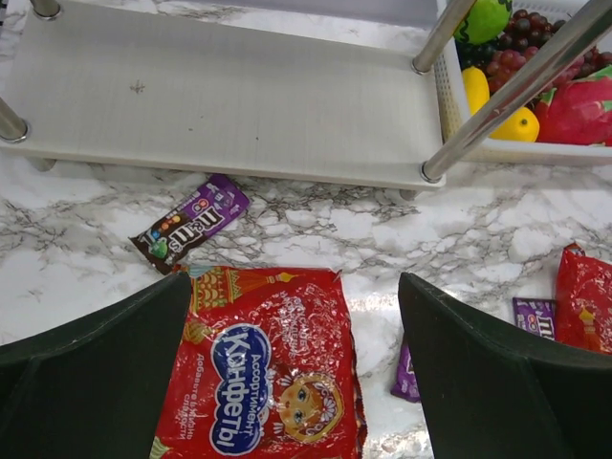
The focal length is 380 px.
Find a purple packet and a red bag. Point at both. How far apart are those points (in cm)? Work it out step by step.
Purple packet: pixel (217, 203), depth ~ 45.6 cm
Red bag: pixel (583, 316), depth ~ 46.3 cm
Offset across the image ~ 47.6 cm
Depth offset = 46.3 - 45.6 = 0.7 cm
Straight-line distance = sqrt(offset across the image**2 + depth offset**2) = sqrt(47.6**2 + 0.7**2) = 47.6 cm
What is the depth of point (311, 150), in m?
0.437
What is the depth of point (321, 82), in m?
0.469
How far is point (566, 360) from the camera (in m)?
0.064
